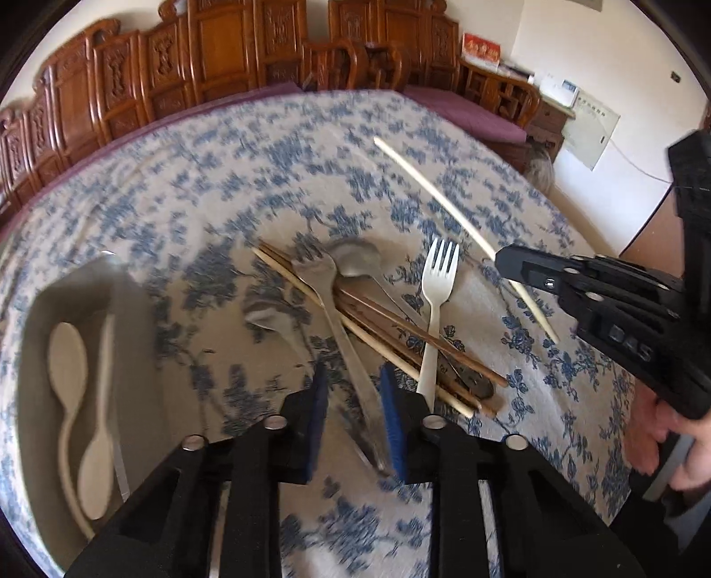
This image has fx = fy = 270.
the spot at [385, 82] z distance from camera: 63.8 cm
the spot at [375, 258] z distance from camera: 20.2 cm
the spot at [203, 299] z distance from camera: 17.6 cm
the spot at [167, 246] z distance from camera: 20.1 cm
